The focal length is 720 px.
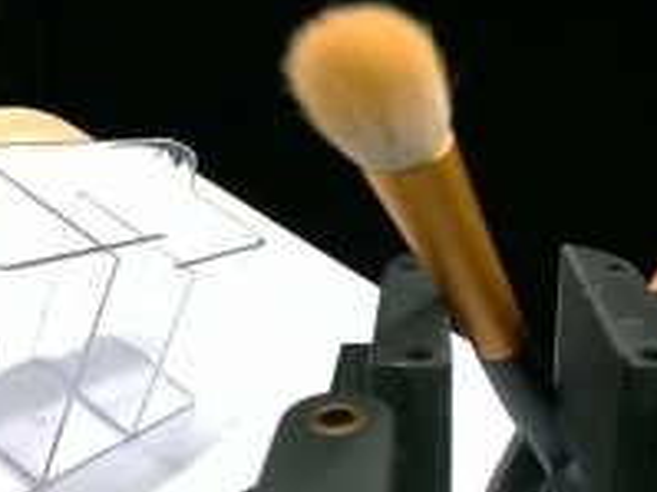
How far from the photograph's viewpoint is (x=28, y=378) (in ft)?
0.732

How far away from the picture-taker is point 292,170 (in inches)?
39.70

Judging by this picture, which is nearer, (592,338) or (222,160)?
(592,338)

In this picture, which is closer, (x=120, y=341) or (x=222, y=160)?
(x=120, y=341)

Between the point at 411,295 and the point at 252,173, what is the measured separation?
969 mm

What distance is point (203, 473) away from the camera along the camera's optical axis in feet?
0.964

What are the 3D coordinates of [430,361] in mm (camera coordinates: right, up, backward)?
(11, -12, -75)

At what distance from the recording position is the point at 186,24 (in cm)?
108.5

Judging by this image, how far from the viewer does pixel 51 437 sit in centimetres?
25.0

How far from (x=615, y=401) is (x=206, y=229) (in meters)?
0.246

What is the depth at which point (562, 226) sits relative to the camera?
76.8cm

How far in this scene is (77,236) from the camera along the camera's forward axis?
0.756 ft

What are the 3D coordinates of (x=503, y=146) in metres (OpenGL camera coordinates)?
(0.201, 0.113, -0.803)

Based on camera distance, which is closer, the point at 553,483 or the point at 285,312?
the point at 553,483

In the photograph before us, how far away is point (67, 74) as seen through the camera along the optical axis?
1.251m

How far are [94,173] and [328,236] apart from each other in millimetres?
705

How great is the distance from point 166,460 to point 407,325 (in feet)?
0.771

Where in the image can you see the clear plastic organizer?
(28,341)

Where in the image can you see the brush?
(368, 67)
